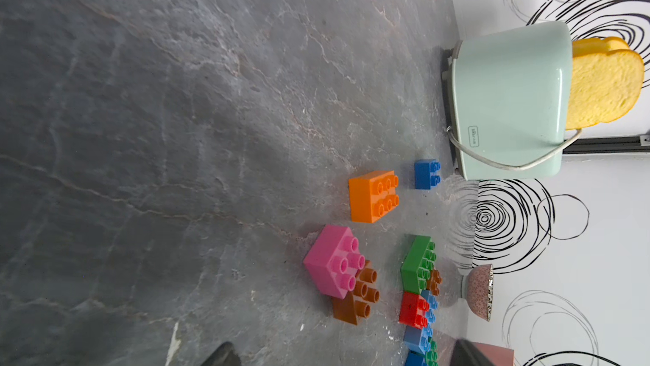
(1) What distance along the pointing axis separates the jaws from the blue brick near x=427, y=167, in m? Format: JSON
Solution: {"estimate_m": 0.257}
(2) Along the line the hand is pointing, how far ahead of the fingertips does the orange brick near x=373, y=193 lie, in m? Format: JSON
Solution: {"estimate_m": 0.129}
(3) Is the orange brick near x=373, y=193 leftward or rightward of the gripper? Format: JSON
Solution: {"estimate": "right"}
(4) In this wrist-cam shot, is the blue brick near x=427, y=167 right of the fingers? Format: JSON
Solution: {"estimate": true}
